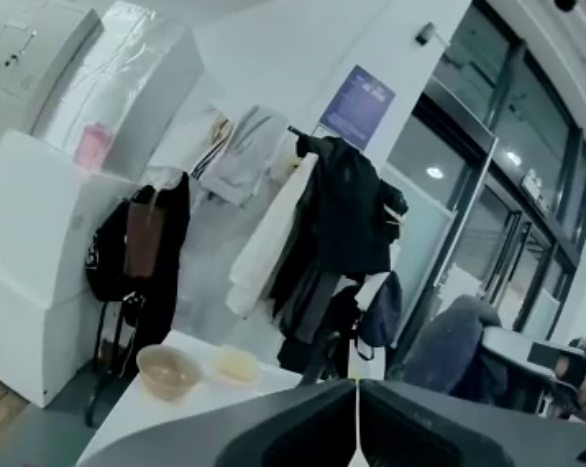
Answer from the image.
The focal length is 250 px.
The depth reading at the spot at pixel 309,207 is 0.95 m.
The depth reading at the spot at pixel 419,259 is 1.78 m.
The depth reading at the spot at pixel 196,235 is 1.26 m.
